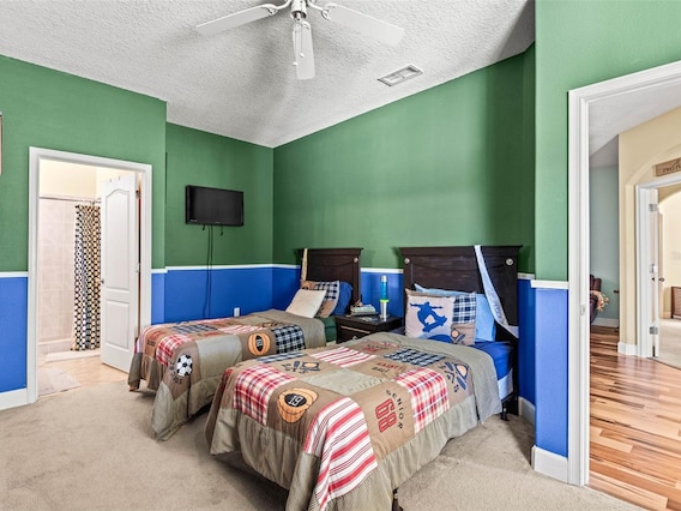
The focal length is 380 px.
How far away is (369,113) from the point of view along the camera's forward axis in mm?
4146

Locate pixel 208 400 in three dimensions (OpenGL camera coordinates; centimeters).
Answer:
(-99, -107, -281)

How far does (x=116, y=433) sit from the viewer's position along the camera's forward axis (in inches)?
103

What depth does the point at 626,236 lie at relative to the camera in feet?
15.2

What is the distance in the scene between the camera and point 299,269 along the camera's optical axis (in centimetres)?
511

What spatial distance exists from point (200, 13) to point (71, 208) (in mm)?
3828

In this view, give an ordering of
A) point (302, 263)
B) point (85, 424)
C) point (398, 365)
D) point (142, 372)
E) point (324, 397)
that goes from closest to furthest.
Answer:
1. point (324, 397)
2. point (398, 365)
3. point (85, 424)
4. point (142, 372)
5. point (302, 263)

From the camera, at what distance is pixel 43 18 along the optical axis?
2556 mm

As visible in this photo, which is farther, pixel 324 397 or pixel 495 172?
pixel 495 172

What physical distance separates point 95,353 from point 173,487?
11.7 ft

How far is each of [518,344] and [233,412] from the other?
7.11 feet

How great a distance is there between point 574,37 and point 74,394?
4.54m

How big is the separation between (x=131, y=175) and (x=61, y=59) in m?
1.15

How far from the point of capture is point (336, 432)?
5.30ft

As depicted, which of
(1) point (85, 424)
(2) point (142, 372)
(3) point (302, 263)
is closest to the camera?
(1) point (85, 424)

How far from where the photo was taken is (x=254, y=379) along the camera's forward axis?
203cm

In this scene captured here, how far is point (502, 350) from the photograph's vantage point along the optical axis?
2.82 m

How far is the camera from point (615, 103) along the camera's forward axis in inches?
148

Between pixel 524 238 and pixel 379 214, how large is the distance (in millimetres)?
1529

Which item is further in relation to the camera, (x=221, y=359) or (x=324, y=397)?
(x=221, y=359)

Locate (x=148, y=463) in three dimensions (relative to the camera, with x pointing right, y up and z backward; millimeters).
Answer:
(-1147, -1238, -2243)

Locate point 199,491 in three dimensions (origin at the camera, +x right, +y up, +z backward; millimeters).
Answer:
(-740, -1236, -1984)
